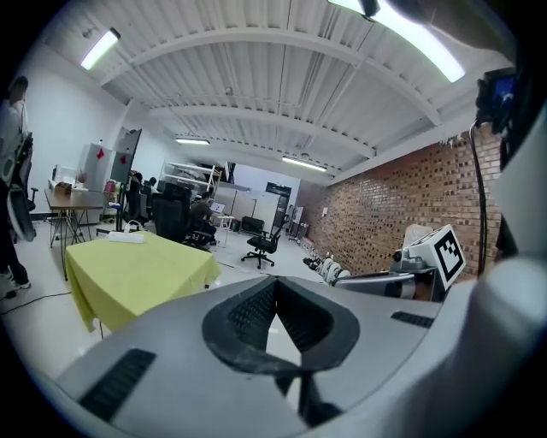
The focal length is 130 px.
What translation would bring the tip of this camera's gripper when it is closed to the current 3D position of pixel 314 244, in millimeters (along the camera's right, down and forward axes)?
(1306, 990, 4005)

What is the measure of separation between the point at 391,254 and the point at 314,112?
98.72 inches

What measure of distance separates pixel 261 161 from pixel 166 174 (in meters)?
3.38

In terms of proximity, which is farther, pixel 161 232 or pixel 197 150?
pixel 197 150

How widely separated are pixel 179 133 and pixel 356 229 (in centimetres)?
581.0

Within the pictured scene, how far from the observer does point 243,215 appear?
4973mm

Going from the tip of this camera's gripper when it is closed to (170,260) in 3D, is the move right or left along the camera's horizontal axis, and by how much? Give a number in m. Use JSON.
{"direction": "left", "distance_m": 0.543}

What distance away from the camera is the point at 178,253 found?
2.080ft

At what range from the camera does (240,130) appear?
2910mm

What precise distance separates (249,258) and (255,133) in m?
3.00

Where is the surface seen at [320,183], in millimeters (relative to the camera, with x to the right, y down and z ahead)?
(1567, -1015, 4242)

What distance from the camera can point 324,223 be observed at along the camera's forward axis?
387.3 centimetres

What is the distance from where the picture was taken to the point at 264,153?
3686mm

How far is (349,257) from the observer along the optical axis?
227.8 cm

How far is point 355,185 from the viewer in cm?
269.3

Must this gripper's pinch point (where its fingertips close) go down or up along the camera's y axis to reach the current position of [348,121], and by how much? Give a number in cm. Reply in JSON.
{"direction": "up", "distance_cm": 161.5}

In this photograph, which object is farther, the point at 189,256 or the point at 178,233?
the point at 178,233

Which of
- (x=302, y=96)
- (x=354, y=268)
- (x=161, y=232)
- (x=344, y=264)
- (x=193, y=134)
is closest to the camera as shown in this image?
(x=161, y=232)

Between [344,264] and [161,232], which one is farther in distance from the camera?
[344,264]

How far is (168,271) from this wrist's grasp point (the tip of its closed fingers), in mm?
618

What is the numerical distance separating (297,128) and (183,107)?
101.04 inches

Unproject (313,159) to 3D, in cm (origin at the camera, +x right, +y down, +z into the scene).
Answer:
(115.5, -159.7, 360.7)

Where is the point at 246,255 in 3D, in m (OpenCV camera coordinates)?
(-0.625, 0.949, 2.759)

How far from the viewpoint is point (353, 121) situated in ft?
5.55

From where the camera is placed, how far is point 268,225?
16.407ft

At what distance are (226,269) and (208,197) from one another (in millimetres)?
1410

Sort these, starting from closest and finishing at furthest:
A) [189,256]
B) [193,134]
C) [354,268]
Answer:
[189,256] → [354,268] → [193,134]
